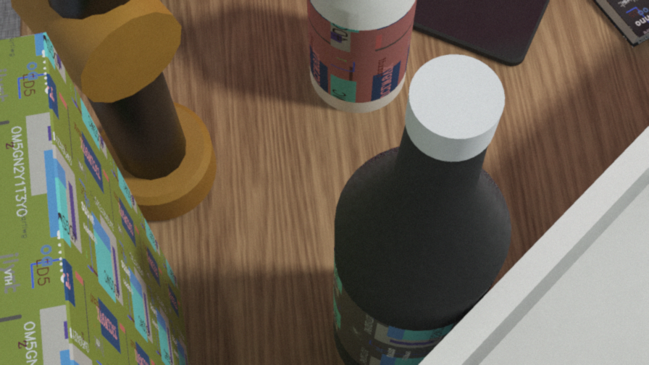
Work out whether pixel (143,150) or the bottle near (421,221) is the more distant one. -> Between pixel (143,150) and the bottle near (421,221), the one lying at greater depth is pixel (143,150).
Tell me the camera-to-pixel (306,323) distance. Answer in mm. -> The range from the camera to pixel (306,323) is 564 millimeters.
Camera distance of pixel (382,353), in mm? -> From the viewpoint of this photo, pixel (382,353) is 462 millimeters away.
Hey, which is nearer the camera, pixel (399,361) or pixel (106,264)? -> Comparing pixel (399,361) and pixel (106,264), the smaller distance from the camera belongs to pixel (106,264).
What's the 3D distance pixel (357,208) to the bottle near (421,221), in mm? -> The estimated distance from the bottle near (421,221) to pixel (357,208) is 38 millimeters.
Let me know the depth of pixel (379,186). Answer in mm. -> In camera coordinates, pixel (379,186) has a depth of 354 millimeters.
